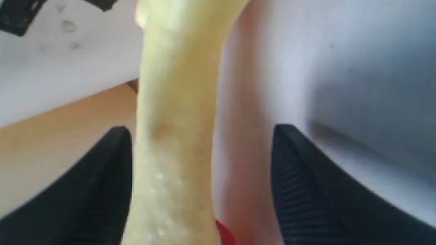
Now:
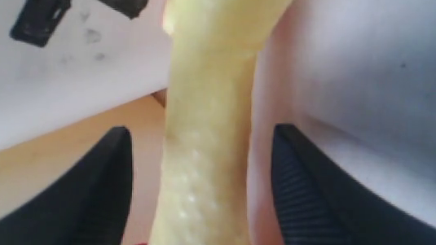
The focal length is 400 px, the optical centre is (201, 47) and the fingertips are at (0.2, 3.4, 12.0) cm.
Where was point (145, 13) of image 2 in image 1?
[117, 6]
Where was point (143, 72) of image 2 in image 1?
[116, 61]
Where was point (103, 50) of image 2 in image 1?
[79, 40]
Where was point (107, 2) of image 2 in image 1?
out of view
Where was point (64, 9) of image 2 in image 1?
[42, 1]
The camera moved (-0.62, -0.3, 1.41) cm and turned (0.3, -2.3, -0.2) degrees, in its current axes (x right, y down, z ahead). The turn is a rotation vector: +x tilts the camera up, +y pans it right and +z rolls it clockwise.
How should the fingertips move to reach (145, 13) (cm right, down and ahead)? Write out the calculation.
Same point in image 1: (117, 6)
Lens distortion: small
Without the rotation = (117, 6) rotated by (-0.3, 2.3, 0.2) degrees = (134, 8)
Shift in x = 134 - 145 = -11 px
Pixels from centre = 134 - 201 = -67 px
Depth = (focal length * move right - pixels from centre * move ahead) / shift = (400 * (-0.62) - (-67) * 1.41) / (-11) = (-248 - (-94.47)) / (-11) = -153.53 / (-11) = 14.0 cm
Right of the camera = (x - centre x) * depth / focal length = (145 - 201) * 14.0 / 400 = -2.0 cm
Down from the camera = (y - centre y) * depth / focal length = (13 - 47) * 14.0 / 400 = -1.2 cm
From the fingertips = (right, down, depth) - fingertips = (-2.0, -1.2, 14.0) - (0.2, 3.4, 12.0) = (-2.2, -4.6, 2.0) cm
Would closing now pinch that exact spot? no
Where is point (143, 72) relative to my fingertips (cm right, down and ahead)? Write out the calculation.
Same point in image 1: (116, 61)
Lens distortion: small
Without the rotation = (116, 61) rotated by (-0.3, 2.3, 0.2) degrees = (133, 63)
Shift in x = 133 - 143 = -10 px
Pixels from centre = 133 - 201 = -68 px
Depth = (focal length * move right - pixels from centre * move ahead) / shift = (400 * (-0.62) - (-68) * 1.41) / (-10) = (-248 - (-95.88)) / (-10) = -152.12 / (-10) = 15.2 cm
Right of the camera = (x - centre x) * depth / focal length = (143 - 201) * 15.2 / 400 = -2.2 cm
Down from the camera = (y - centre y) * depth / focal length = (72 - 47) * 15.2 / 400 = 0.9 cm
From the fingertips = (right, down, depth) - fingertips = (-2.2, 0.9, 15.2) - (0.2, 3.4, 12.0) = (-2.4, -2.5, 3.2) cm
Would closing now pinch that exact spot? no
